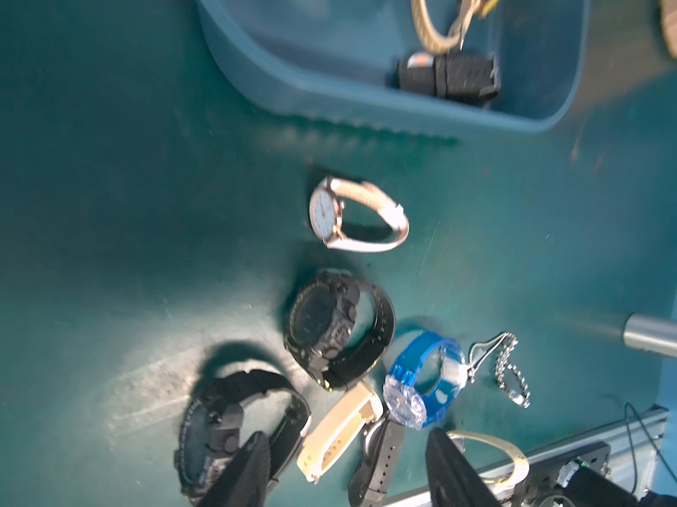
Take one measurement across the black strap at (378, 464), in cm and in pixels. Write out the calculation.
True size ≈ 2.6 cm
Edge pixels: (363, 459), (394, 470)
Size in the image = √((394 - 363)² + (470 - 459)²) = 33 px
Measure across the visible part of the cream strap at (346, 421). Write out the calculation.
True size ≈ 6.9 cm
Edge pixels: (300, 469), (375, 392)
Size in the image = √((375 - 300)² + (469 - 392)²) = 107 px
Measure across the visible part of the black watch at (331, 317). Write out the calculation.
True size ≈ 7.5 cm
Edge pixels: (302, 288), (376, 362)
Size in the image = √((376 - 302)² + (362 - 288)²) = 105 px
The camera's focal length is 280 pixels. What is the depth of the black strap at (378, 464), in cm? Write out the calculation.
Distance = focal length × true size / size in the image = 280 × 2.6 / 33 = 22.1 cm
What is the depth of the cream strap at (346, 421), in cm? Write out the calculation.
Distance = focal length × true size / size in the image = 280 × 6.9 / 107 = 18.1 cm
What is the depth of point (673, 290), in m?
0.455
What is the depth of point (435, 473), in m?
0.083
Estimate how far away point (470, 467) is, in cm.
7.4
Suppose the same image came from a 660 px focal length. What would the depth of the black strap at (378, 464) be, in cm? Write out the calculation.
Distance = focal length × true size / size in the image = 660 × 2.6 / 33 = 52.0 cm
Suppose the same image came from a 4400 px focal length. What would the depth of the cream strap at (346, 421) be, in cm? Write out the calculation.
Distance = focal length × true size / size in the image = 4400 × 6.9 / 107 = 283.7 cm
